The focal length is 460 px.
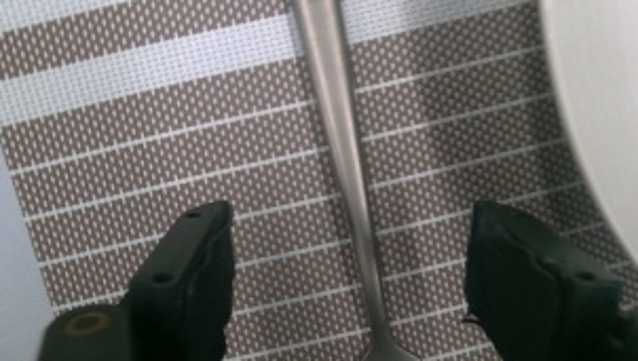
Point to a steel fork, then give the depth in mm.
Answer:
(343, 163), 122 mm

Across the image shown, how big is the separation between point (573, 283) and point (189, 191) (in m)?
0.090

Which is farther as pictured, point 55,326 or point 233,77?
point 233,77

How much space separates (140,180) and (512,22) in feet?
0.348

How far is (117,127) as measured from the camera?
11.8cm

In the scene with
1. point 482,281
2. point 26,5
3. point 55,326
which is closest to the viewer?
point 55,326

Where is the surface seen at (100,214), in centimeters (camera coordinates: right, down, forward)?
(-5.7, 0.9, 11.9)

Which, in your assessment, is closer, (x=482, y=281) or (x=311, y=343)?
(x=482, y=281)

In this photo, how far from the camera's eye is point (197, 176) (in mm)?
120

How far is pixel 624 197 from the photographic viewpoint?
9.4 centimetres

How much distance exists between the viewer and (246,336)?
4.93 inches

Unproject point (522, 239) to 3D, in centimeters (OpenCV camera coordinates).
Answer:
(3.5, 1.0, 7.8)

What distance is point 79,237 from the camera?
0.390 ft

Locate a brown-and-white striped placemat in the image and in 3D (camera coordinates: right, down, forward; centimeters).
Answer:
(125, 110), at (-5.0, -1.8, 11.8)

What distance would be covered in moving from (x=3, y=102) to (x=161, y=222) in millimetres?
50

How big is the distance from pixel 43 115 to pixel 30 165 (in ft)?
0.044

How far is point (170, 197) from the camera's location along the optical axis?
0.394 feet

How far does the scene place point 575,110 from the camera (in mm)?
92

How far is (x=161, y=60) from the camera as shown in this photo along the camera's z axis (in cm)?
11.7
